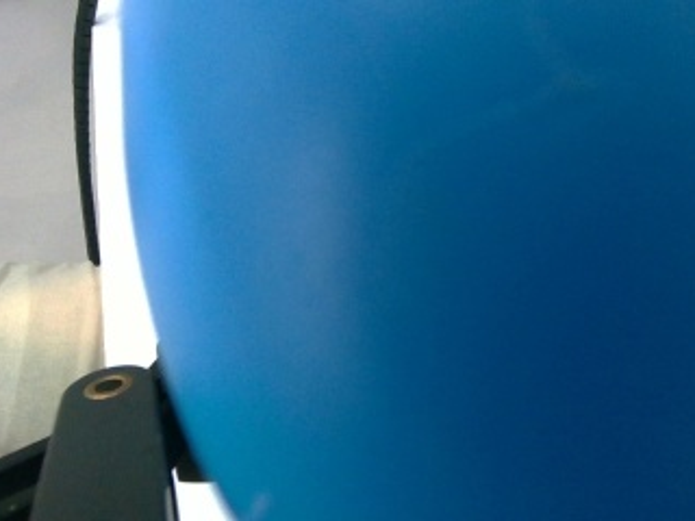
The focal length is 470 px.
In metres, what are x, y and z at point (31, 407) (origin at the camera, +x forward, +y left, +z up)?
(0.325, 0.207, -0.097)

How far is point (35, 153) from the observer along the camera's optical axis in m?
1.063

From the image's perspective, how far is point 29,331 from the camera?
0.330 meters

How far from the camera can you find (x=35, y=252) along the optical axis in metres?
0.967

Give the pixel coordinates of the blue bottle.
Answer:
[489, 250]

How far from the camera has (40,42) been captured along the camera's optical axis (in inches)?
46.12

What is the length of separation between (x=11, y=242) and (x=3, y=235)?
0.025 meters

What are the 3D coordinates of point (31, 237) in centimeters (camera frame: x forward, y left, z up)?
(98.1, 62.6, 4.5)

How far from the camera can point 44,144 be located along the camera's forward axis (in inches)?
42.20

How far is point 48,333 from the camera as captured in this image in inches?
13.16

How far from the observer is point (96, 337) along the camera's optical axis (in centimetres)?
34.2

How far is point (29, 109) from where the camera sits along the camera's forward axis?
3.622ft
